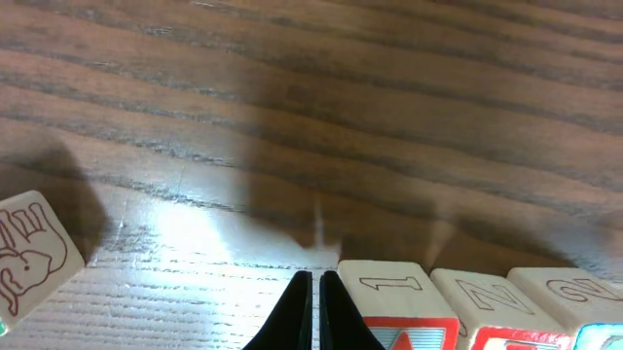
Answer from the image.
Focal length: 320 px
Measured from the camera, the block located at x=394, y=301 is 85 mm away.
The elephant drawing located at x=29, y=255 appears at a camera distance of 86 mm.
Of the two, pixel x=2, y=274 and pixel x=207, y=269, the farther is pixel x=207, y=269.
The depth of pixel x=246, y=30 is 91 mm.
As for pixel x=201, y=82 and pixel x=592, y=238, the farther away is pixel x=592, y=238.
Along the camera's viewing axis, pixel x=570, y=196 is 112 mm out.
